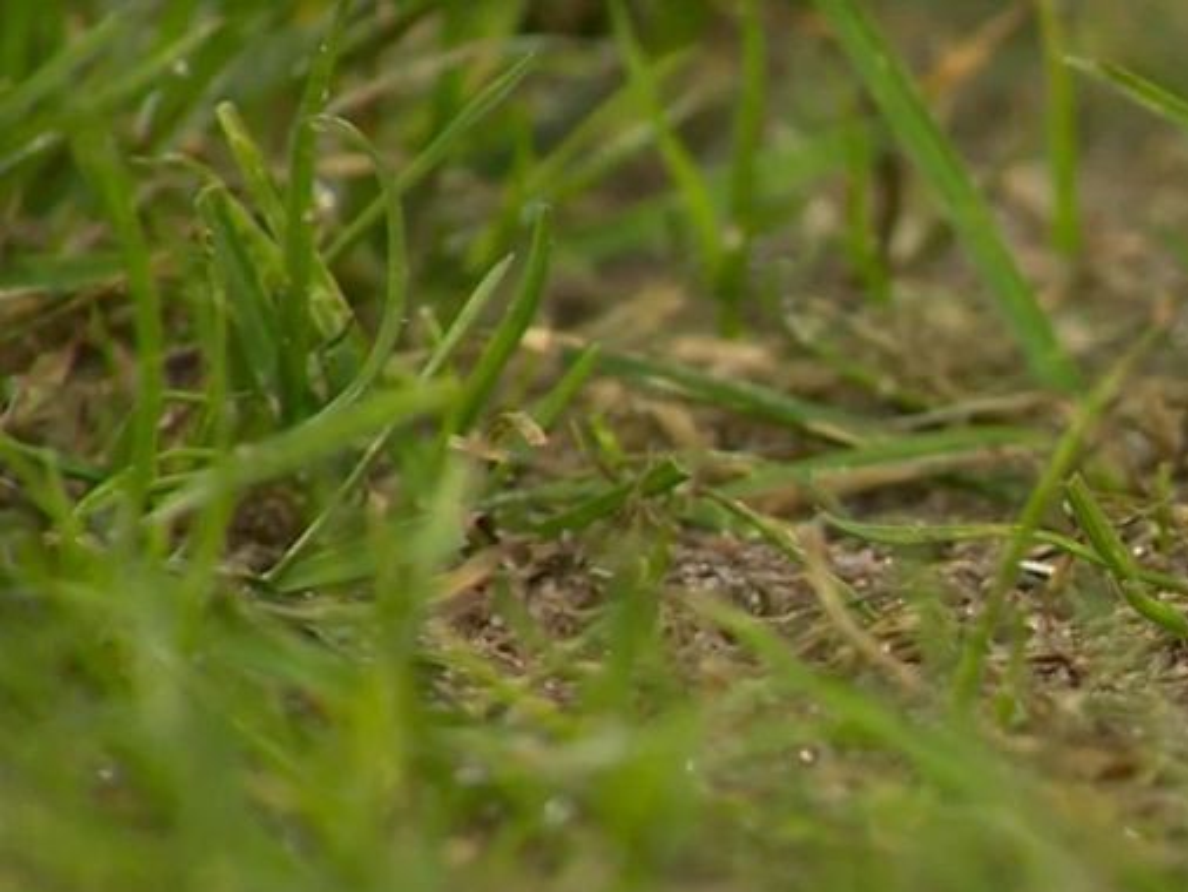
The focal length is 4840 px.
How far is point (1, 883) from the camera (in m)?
0.38
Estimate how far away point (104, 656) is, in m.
0.42
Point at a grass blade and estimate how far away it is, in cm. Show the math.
Pixel: (1031, 526)
Edges: (952, 700), (1153, 334)
Span in the image = sqrt((1153 - 952)^2 + (700 - 334)^2) = 418 px
Physical span: about 3.7 cm
Depth = focal length * physical span / span in the image = 4840 * 3.7 / 418 = 42.8 cm
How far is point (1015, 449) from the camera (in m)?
0.52
